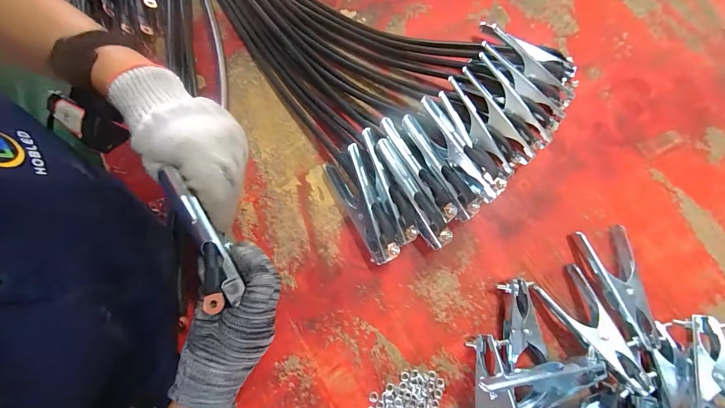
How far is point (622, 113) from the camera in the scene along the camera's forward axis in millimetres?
451

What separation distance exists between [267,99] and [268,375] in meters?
0.34

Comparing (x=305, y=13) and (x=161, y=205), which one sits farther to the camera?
(x=305, y=13)

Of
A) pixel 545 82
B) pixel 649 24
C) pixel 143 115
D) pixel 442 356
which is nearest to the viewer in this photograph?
pixel 143 115

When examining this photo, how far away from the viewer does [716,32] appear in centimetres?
47.9

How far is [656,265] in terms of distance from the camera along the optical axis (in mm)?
404

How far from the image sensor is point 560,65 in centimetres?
43.5

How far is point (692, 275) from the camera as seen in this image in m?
0.40

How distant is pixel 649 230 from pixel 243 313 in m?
0.48

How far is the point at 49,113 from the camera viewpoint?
304mm

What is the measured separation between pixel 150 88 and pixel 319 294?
263 mm

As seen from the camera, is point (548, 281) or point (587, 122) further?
point (587, 122)

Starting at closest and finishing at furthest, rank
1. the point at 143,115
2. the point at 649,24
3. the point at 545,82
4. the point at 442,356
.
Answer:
the point at 143,115 → the point at 442,356 → the point at 545,82 → the point at 649,24

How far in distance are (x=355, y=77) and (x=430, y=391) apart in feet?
1.30

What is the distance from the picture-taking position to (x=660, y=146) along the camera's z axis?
0.44m

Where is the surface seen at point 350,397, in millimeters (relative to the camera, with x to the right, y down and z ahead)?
(-14, 214, 368)

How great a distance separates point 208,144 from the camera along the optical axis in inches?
10.25

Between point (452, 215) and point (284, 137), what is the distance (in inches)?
9.16

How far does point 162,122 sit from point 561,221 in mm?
443

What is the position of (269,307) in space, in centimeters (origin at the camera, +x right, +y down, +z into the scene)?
(-7.8, 8.8, 28.0)

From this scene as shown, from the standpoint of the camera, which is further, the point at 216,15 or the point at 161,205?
the point at 216,15

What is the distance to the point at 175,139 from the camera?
0.840ft

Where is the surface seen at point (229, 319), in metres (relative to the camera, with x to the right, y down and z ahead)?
(-0.105, 0.091, 0.262)
